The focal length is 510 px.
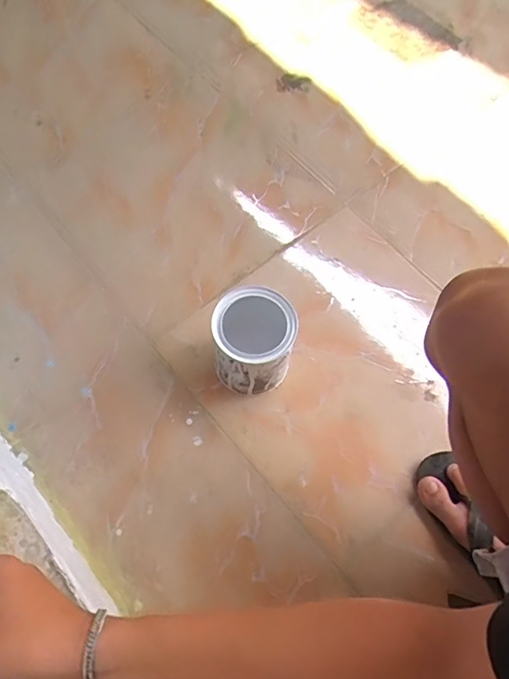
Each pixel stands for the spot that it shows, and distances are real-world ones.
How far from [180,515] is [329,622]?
345 mm

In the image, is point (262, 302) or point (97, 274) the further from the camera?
point (97, 274)

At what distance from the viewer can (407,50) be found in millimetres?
1045

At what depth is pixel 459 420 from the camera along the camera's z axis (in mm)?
398

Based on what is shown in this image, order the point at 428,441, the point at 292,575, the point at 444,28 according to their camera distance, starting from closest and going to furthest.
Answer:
1. the point at 292,575
2. the point at 428,441
3. the point at 444,28

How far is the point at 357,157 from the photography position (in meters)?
0.916

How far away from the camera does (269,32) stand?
115.5 cm

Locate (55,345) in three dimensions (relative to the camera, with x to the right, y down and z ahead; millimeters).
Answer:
(-290, 8, 735)

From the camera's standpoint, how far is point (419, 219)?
858 mm

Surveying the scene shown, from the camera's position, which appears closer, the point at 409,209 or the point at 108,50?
the point at 409,209

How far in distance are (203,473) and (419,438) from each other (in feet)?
0.985

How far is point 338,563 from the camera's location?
635mm

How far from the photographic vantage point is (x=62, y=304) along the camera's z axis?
2.510ft

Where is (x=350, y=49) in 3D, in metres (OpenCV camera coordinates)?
(0.199, -0.602, 1.049)

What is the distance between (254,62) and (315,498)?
0.822 meters

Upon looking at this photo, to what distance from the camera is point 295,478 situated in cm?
67.3

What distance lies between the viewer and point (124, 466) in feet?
2.214

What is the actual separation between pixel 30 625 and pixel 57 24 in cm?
109.2

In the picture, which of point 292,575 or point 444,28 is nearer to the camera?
point 292,575

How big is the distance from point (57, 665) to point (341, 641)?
18.7 centimetres

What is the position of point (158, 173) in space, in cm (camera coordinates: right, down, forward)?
(-16.5, -28.5, 86.9)

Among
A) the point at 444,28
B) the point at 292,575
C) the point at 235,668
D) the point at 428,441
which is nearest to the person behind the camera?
the point at 235,668

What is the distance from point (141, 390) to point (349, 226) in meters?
0.431
